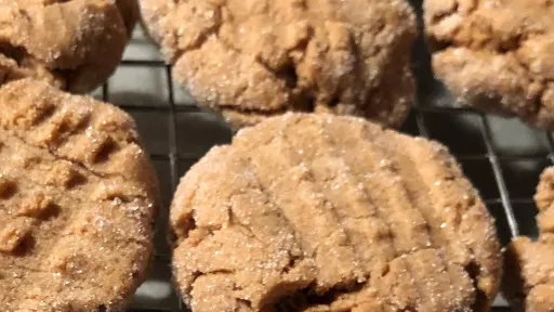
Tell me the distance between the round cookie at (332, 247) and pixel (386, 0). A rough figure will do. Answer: about 8 centimeters
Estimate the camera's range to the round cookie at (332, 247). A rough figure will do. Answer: about 26 centimeters
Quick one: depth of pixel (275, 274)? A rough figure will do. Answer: about 25 centimeters
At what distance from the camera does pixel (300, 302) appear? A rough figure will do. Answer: about 26 centimeters
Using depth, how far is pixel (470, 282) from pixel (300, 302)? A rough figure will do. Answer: about 4 centimeters
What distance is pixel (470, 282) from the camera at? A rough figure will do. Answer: about 26 centimeters
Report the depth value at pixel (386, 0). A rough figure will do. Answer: about 30 centimeters
